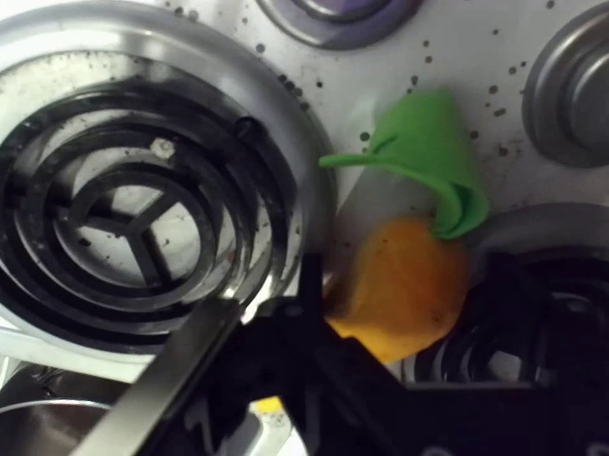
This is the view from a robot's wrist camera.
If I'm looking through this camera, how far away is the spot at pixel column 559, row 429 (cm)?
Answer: 7.2
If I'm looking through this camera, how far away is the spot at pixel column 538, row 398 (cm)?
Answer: 8.9
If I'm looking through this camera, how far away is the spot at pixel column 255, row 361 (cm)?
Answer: 11.6
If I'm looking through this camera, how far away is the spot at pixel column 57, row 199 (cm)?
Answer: 17.1
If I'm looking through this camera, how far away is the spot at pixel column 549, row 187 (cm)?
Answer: 17.0
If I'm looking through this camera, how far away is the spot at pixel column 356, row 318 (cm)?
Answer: 14.3
